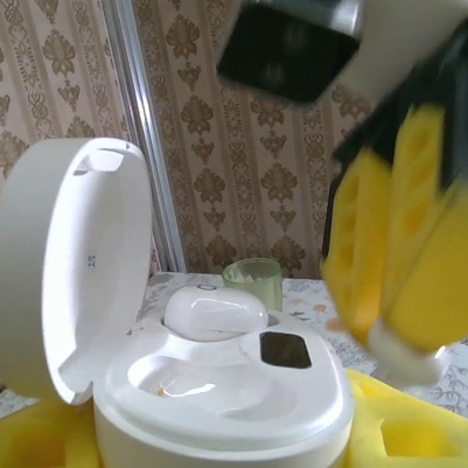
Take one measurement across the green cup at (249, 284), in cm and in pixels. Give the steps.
Actual span ≈ 7.8 cm
Opposite edges: (224, 284), (281, 284)
Span in pixels = 281 - 224 = 57 px
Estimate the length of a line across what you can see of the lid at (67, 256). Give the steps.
Actual span ≈ 3.7 cm
Opposite edges: (47, 398), (84, 139)
Span in pixels = sqrt((84 - 47)^2 + (398 - 139)^2) = 262 px
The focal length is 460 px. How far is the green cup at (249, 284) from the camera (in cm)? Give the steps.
Distance from the camera = focal length * actual span / span in pixels = 460 * 7.8 / 57 = 62.9 cm
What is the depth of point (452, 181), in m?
0.102
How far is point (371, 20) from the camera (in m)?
0.152
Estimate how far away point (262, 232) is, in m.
0.858
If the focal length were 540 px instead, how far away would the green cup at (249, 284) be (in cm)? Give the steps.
Distance from the camera = focal length * actual span / span in pixels = 540 * 7.8 / 57 = 73.9 cm
